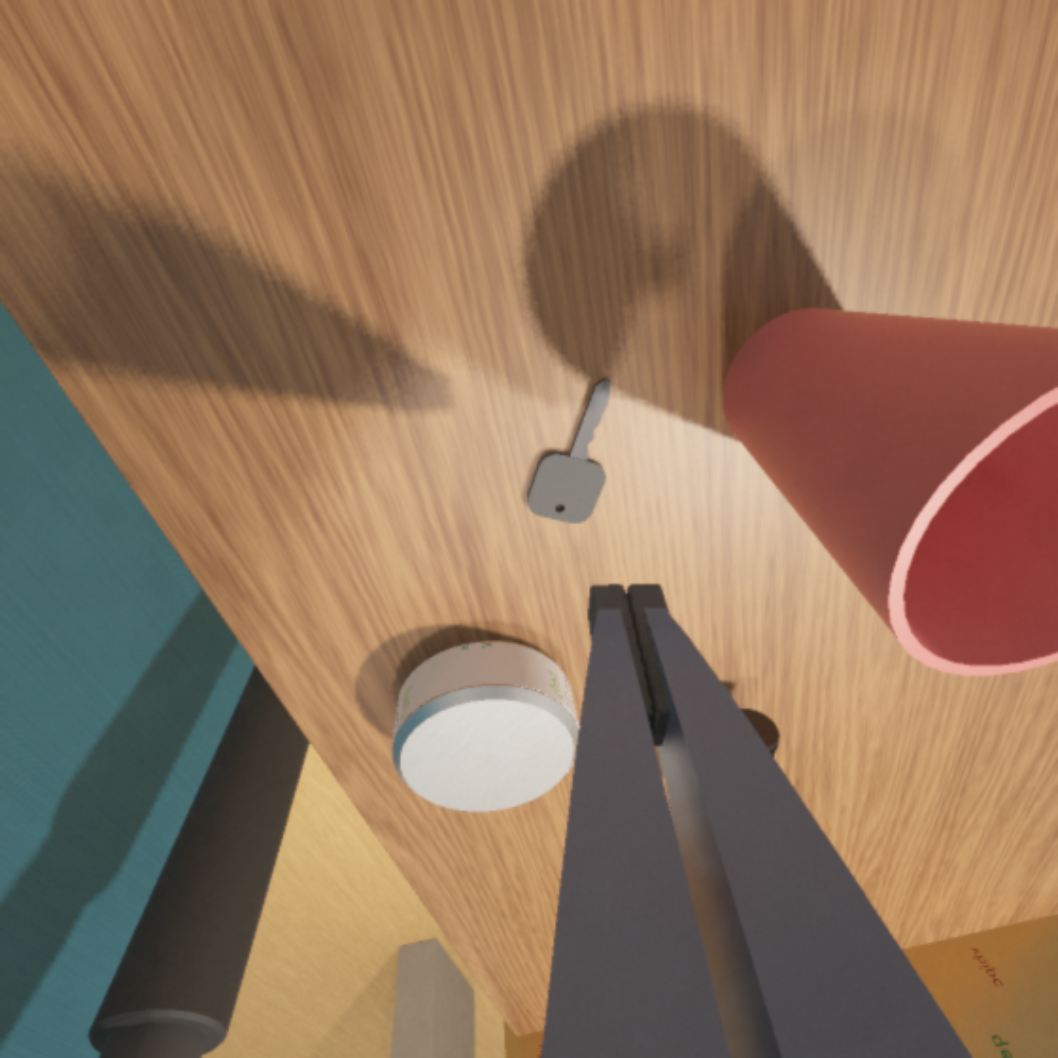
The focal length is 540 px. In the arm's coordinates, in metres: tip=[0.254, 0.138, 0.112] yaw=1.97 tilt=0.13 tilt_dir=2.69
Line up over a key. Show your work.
Key: at (571, 469)
Spot straight below the gripper: (568, 467)
Error right in the picture: about 0.001 m
Error up in the picture: about -0.001 m
Picture right, in the arm's axes = (cos(yaw), sin(yaw)) = (cos(1.97), sin(1.97)) = (-0.389, 0.921)
Picture up, in the arm's axes = (-sin(yaw), cos(yaw)) = (-0.921, -0.389)
Move = error right * picture right + error up * picture up = 0.001 * (-0.389, 0.921) + (-0.001) * (-0.921, -0.389) = (0.001, 0.001) m
New position = tip + move = (0.254, 0.138) + (0.001, 0.001) = (0.255, 0.139) m
Distance to move = sqrt(0.001^2 + 0.001^2) = 0.001 m
Lined up already (within 0.02 m)? 0.001 < 0.02, so yes
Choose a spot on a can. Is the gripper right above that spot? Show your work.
Can: at (484, 726)
Spot straight below the gripper: (568, 467)
Error right in the picture: about -0.038 m
Error up in the picture: about -0.103 m
Picture right, in the arm's axes = (cos(yaw), sin(yaw)) = (cos(1.97), sin(1.97)) = (-0.389, 0.921)
Picture up, in the arm's axes = (-sin(yaw), cos(yaw)) = (-0.921, -0.389)
Move = error right * picture right + error up * picture up = -0.038 * (-0.389, 0.921) + (-0.103) * (-0.921, -0.389) = (0.110, 0.005) m
New position = tip + move = (0.254, 0.138) + (0.110, 0.005) = (0.364, 0.143) m
Distance to move = sqrt(0.110^2 + 0.005^2) = 0.110 m
Lined up (within 0.02 m)? 0.110 >= 0.02, so no
